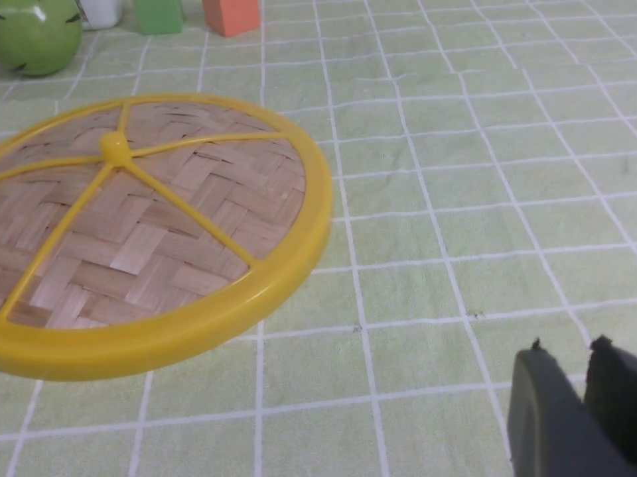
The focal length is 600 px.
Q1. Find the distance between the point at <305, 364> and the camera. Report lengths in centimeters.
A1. 27 cm

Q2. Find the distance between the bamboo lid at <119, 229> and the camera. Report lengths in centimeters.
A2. 29 cm

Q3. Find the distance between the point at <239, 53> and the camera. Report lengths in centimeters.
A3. 49 cm

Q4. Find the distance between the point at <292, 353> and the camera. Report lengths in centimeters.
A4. 27 cm

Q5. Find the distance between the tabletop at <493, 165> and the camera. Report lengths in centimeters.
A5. 37 cm

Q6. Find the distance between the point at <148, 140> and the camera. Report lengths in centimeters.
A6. 35 cm

